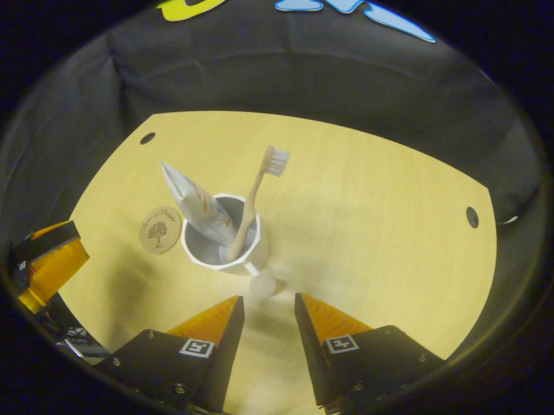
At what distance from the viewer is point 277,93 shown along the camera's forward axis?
41.9 centimetres

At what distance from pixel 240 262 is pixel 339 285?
0.449 feet

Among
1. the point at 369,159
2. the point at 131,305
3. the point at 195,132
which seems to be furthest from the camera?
the point at 195,132

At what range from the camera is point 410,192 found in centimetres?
26.9

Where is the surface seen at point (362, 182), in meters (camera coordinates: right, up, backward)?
(0.139, 0.049, -0.286)

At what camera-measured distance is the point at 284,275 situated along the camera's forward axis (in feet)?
0.73

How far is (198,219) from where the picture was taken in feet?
0.46

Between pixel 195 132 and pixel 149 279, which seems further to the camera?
pixel 195 132

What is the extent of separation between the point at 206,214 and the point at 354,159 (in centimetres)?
27.8

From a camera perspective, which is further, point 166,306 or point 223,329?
point 166,306

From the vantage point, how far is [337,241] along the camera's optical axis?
0.24 meters

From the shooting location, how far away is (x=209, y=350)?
0.06 meters

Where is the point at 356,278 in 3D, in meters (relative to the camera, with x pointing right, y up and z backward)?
(0.104, -0.098, -0.211)

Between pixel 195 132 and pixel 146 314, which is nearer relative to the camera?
pixel 146 314

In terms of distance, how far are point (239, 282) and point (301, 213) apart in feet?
0.44

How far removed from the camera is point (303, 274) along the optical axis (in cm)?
22.1

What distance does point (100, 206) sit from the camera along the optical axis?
0.31 meters

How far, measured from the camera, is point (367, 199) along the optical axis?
0.27 m

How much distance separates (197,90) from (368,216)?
63.1 centimetres

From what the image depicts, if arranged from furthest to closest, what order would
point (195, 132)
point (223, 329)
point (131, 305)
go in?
point (195, 132)
point (131, 305)
point (223, 329)

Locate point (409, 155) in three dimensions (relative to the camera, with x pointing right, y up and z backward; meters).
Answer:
(0.276, 0.129, -0.313)

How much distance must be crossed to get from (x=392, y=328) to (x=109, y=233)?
452 mm

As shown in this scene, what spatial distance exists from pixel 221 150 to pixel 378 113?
377 mm
